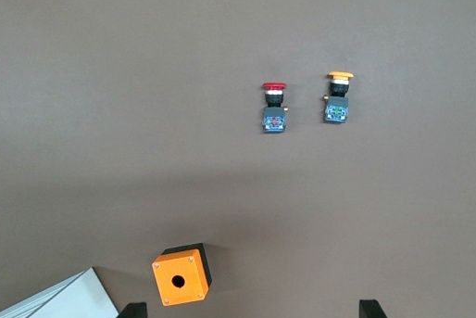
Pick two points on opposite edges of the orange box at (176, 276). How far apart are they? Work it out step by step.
Actual size ≈ 8.5 cm
Endpoints: (157, 281), (208, 268)
Size in the image = sqrt((208 - 157)^2 + (281 - 268)^2) = 53 px
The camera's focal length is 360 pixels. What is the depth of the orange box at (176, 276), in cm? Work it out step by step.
Depth = focal length * actual size / size in the image = 360 * 8.5 / 53 = 57.7 cm
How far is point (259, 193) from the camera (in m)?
0.619
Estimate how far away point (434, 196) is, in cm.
60.9
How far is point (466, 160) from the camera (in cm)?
59.7
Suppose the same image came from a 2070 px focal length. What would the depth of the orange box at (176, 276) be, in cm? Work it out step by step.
Depth = focal length * actual size / size in the image = 2070 * 8.5 / 53 = 332.0 cm
